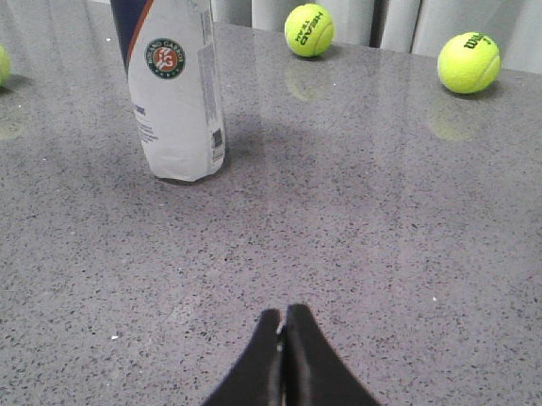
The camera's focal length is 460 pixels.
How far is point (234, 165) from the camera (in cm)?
43.8
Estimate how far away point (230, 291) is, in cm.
32.1
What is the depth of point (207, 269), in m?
0.336
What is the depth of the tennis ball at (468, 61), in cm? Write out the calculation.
True size ≈ 6.5 cm
Opposite edges: (468, 32), (468, 92)
Apparent size = 92 - 32 = 60 px
Distance from the camera = focal length · true size / apparent size = 460 · 6.5 / 60 = 49.8 cm
